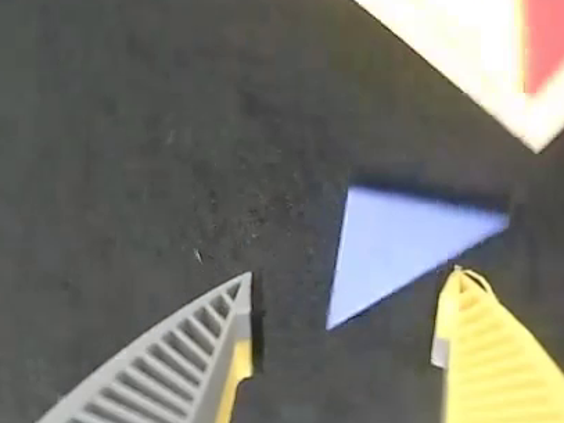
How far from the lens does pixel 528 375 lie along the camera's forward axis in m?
0.097

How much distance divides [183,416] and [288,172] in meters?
0.120

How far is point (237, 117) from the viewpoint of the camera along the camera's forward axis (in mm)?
205

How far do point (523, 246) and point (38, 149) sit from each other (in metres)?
0.169

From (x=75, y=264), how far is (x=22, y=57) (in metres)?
0.077

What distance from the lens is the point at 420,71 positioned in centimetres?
18.4

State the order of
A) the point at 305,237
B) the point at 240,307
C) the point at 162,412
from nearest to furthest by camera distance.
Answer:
the point at 162,412
the point at 240,307
the point at 305,237

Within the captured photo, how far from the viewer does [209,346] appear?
108 mm

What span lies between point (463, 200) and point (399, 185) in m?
0.019

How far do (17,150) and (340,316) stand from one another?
13.3 centimetres

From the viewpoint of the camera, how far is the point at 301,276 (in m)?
0.209

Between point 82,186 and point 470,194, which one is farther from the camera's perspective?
point 82,186

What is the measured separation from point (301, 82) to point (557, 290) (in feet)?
0.323

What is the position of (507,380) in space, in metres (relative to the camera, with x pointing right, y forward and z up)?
(0.034, 0.096, -0.026)

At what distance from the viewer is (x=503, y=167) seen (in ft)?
0.595

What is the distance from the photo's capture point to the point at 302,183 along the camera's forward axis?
7.96 inches

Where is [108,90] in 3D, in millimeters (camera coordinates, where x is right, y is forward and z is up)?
(-60, 217, 42)

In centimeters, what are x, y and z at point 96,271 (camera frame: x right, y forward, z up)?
(-6.9, 23.5, -2.2)

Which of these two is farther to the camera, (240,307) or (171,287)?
(171,287)

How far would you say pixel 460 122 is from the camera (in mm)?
183

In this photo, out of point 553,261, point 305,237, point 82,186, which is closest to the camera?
point 553,261

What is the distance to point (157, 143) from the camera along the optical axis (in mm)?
216

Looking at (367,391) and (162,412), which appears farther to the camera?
(367,391)
